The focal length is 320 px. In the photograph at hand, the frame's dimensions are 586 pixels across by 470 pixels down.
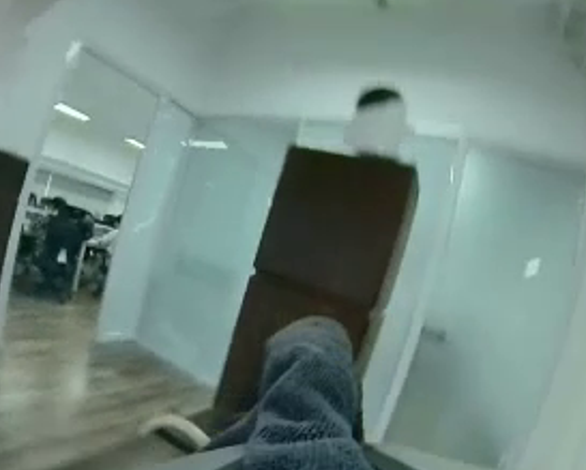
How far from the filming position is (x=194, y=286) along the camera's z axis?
274.7 cm

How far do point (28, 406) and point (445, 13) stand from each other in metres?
3.946

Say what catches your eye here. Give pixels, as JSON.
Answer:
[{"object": "glass partition", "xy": [235, 245]}]

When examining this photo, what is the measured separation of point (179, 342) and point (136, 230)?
1.067 meters

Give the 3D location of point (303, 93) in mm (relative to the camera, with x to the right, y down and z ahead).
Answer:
(85, -1223, 2735)

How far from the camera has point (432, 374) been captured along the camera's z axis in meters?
1.743

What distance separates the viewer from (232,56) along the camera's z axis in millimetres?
3161

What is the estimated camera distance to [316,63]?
275.0cm

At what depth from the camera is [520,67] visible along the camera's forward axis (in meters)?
2.014

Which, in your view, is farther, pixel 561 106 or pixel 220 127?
pixel 220 127

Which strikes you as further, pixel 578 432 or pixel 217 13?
pixel 217 13

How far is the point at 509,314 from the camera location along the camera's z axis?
1.664 metres

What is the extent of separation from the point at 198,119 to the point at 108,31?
1.168 m

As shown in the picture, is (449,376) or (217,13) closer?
(449,376)

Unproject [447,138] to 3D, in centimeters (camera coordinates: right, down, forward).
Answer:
(100.9, -66.4, 201.6)

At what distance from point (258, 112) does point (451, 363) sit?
2.509 metres

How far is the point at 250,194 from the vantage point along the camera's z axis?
107.54 inches

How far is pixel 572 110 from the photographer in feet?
5.886
